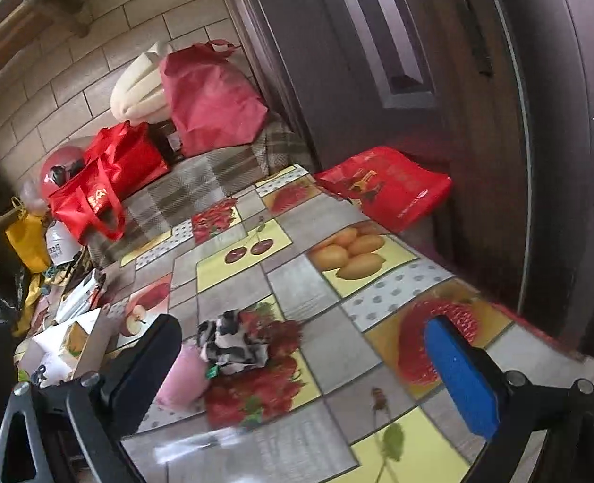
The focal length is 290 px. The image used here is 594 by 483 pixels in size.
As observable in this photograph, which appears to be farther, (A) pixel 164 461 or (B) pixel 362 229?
(B) pixel 362 229

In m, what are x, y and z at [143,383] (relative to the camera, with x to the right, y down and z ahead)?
(-0.049, 0.045, 0.076)

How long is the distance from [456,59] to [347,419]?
0.381m

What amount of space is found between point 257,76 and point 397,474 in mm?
1018

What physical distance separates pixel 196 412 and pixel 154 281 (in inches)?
13.07

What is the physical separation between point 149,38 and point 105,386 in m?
1.221

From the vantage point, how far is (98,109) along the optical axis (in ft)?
2.813

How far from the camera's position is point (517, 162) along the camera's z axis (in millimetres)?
255

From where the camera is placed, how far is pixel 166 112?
0.781 meters

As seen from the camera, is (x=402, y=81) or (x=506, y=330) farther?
(x=402, y=81)

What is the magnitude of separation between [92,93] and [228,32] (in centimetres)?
59.1

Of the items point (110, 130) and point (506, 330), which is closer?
point (506, 330)

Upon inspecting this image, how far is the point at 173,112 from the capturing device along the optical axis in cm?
67.2

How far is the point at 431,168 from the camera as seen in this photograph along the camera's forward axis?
2.003ft

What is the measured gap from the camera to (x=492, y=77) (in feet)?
0.733

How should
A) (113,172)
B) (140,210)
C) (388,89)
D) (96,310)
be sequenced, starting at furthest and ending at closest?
(140,210) > (113,172) > (388,89) > (96,310)

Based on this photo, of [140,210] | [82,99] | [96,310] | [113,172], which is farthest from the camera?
[82,99]

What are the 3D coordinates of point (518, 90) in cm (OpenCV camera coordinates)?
(22.7, -15.3, 20.3)

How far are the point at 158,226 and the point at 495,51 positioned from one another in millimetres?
852

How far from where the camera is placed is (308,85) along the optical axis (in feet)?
2.326

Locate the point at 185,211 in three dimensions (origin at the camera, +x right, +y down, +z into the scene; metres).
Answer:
(-0.315, -0.083, 0.781)

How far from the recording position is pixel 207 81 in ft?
2.219

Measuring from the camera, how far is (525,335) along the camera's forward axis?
0.538 feet
